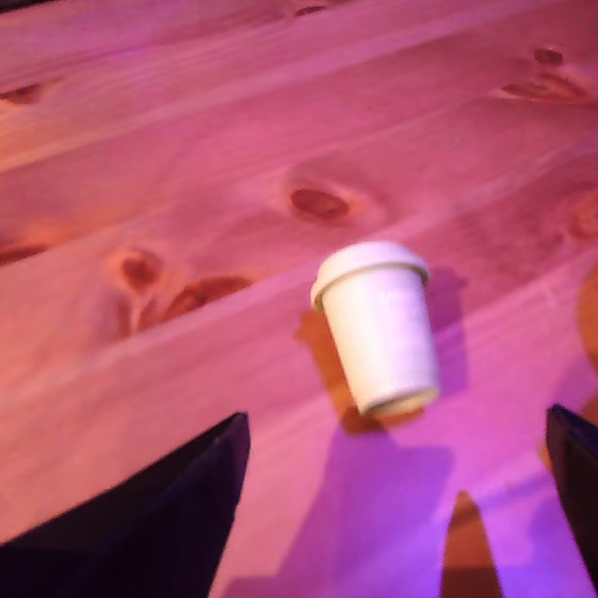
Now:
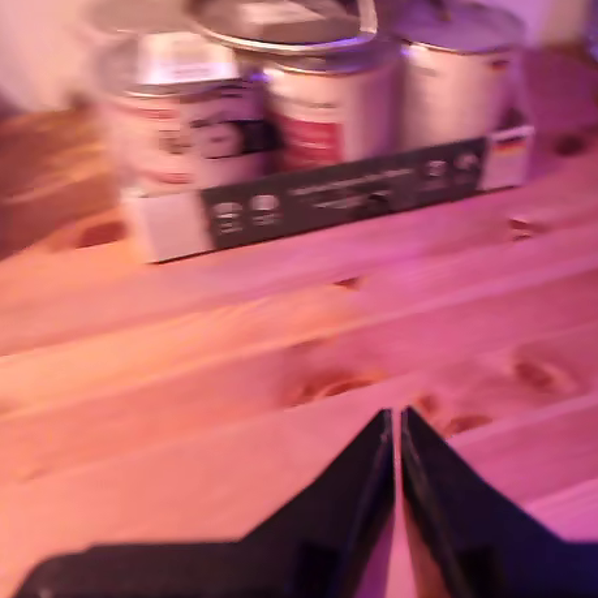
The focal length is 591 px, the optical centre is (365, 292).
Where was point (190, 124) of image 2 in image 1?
out of view
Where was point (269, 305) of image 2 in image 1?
out of view
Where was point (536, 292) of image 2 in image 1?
[329, 84]
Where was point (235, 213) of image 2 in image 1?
out of view
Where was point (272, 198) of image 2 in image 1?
out of view
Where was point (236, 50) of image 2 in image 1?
out of view
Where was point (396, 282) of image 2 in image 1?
[106, 86]
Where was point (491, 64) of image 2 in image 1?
out of view
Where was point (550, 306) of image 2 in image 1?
[349, 102]
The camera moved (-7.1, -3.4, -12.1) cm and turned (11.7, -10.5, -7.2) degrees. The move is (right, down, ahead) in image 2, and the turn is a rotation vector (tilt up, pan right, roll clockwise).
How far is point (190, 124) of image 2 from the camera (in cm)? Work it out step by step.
Match in image 1: out of view, so can't triangulate
Estimated depth ≈ 34.0 cm
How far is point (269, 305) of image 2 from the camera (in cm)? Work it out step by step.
Match in image 1: out of view, so can't triangulate
Estimated depth ≈ 37.4 cm
